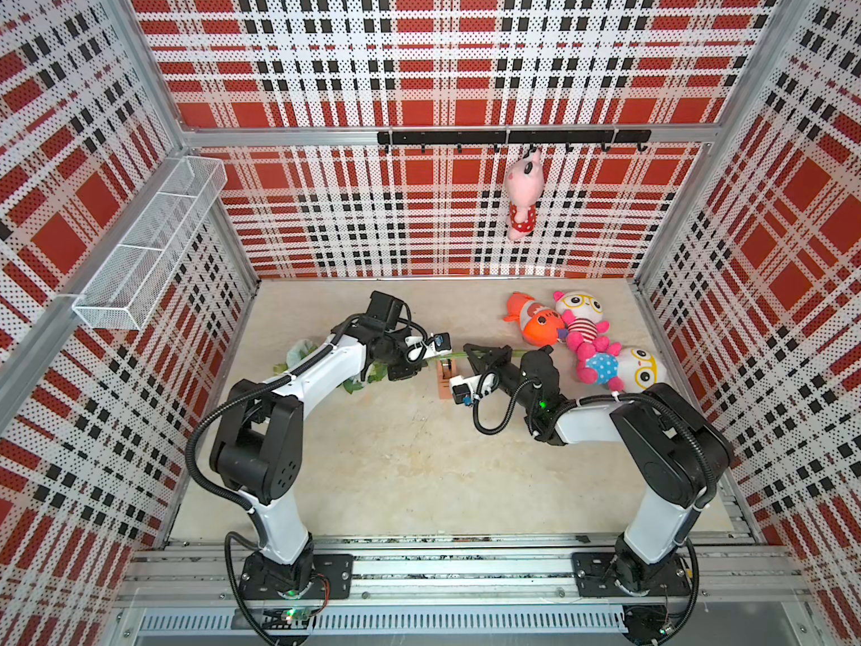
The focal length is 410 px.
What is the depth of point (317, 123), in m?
0.907
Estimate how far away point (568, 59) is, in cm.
81.2
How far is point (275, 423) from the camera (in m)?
0.480
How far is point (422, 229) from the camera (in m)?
1.165
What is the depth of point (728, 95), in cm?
86.9
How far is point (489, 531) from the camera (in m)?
0.803
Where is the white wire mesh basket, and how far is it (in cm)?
(187, 196), 79.6 cm
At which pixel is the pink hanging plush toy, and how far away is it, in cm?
(524, 178), 91.9 cm
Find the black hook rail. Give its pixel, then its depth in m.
(387, 138), 0.896 m
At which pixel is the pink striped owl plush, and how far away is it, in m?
(582, 312), 1.063 m
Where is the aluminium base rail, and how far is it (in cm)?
(771, 577), 76.5 cm
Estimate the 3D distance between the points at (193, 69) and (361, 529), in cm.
97.4
